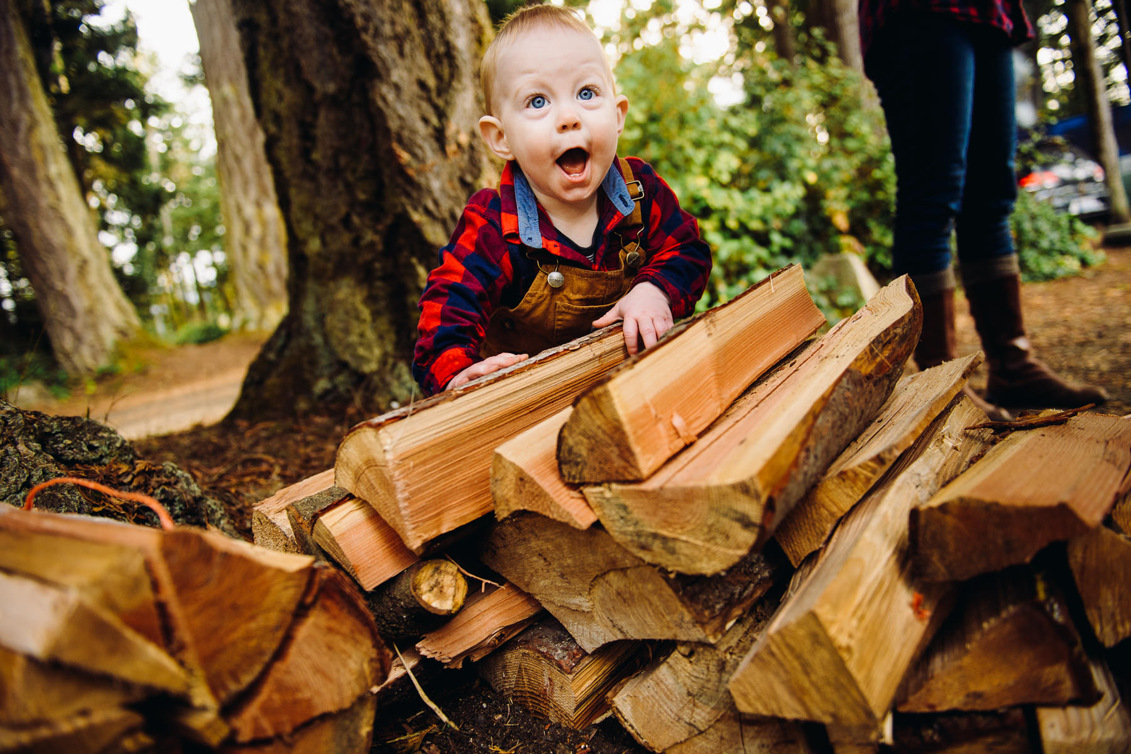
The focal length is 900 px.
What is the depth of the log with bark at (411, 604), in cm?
70.8
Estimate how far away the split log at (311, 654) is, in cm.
59.5
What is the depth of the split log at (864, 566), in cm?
58.2
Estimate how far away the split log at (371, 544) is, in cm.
70.2
